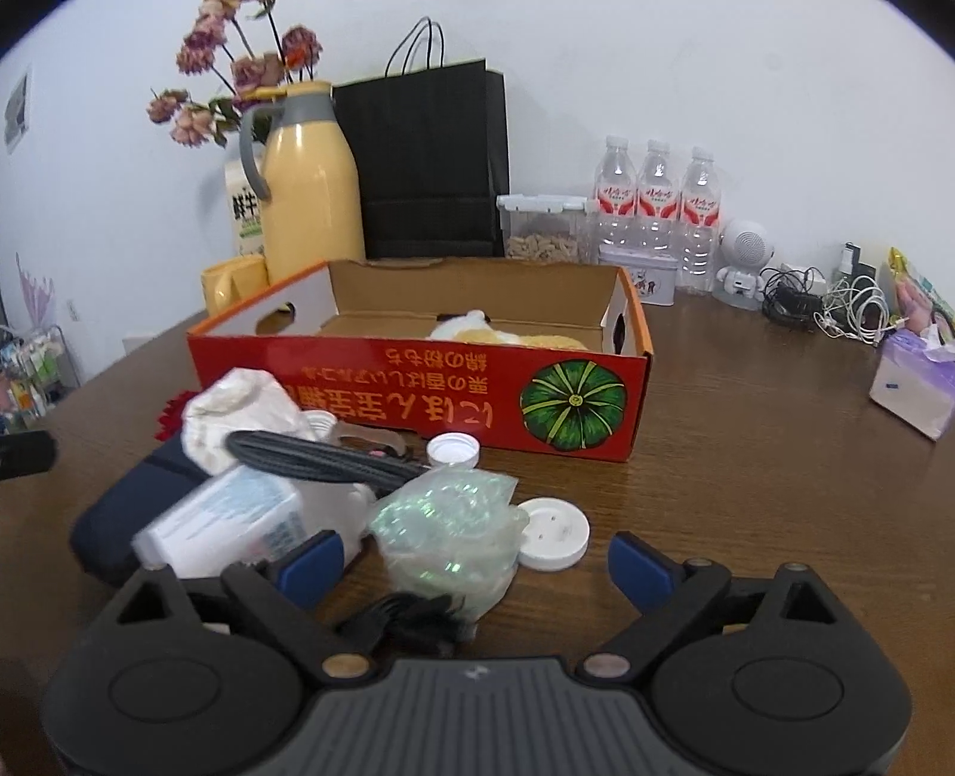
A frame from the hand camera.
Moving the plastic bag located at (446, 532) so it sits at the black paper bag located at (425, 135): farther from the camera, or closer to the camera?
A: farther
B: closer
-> A: farther
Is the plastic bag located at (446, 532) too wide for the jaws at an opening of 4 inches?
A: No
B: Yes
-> A: No
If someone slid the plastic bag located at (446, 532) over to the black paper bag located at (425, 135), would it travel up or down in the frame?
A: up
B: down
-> A: up
